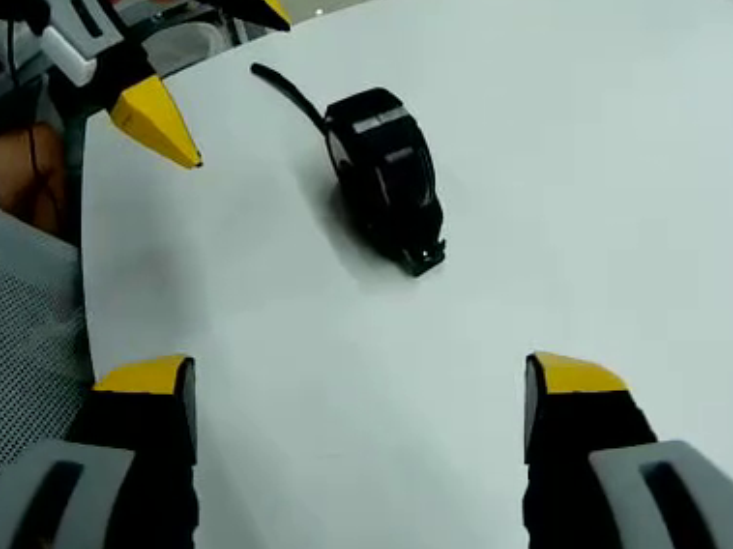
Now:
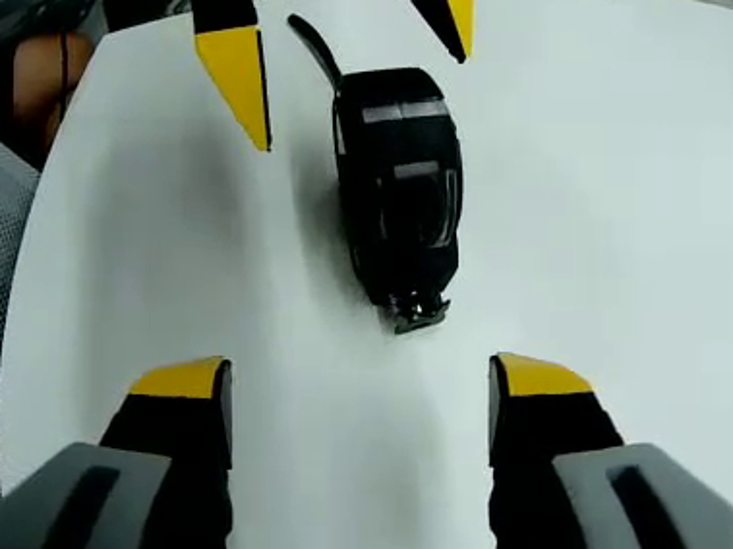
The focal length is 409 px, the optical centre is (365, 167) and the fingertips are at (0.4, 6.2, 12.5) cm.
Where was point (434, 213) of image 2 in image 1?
[418, 181]
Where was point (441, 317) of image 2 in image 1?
[443, 255]
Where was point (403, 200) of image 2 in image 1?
[397, 175]
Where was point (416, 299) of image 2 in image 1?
[421, 247]
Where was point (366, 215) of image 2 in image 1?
[369, 195]
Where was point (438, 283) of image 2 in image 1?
[435, 231]
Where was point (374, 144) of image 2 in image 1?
[366, 145]
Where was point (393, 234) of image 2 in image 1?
[394, 200]
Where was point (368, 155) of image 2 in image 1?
[364, 153]
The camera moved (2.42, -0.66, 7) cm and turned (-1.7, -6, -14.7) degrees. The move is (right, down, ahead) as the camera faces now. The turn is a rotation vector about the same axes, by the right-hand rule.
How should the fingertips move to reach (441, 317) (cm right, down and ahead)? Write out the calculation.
Match in image 1: (443, 255)
Lens distortion: too large to triangulate
Estimated depth ≈ 17.4 cm
Right of the camera ≈ 3.4 cm
Down from the camera ≈ 6.8 cm
From the fingertips = (right, down, depth) − fingertips = (3.4, 6.8, 17.4) − (0.4, 6.2, 12.5) = (3.0, 0.6, 4.9) cm
Between the fingers? no
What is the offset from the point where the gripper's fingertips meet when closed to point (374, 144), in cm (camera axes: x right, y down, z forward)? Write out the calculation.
Match in image 1: (366, 145)
Lens distortion: small
Corrected for the turn = (366, 145) rotated by (1.7, 6, 14.7) degrees = (416, 139)
Parallax in x = 416 − 374 = 42 px
Pixels from centre = 416 − 365 = 51 px
Depth = (focal length × move right − pixels from centre × move ahead) ÷ parallax = (409 × 2.42 − 51 × 7) ÷ 42 = (989.78 − 357) ÷ 42 = 632.78 ÷ 42 = 15.1 cm
Right of the camera = (x − centre x) × depth ÷ focal length = (374 − 365) × 15.1 ÷ 409 = 0.3 cm
Down from the camera = (y − centre y) × depth ÷ focal length = (144 − 167) × 15.1 ÷ 409 = -0.8 cm
From the fingertips = (right, down, depth) − fingertips = (0.3, -0.8, 15.1) − (0.4, 6.2, 12.5) = (-0.1, -7.0, 2.6) cm
Between the fingers? no
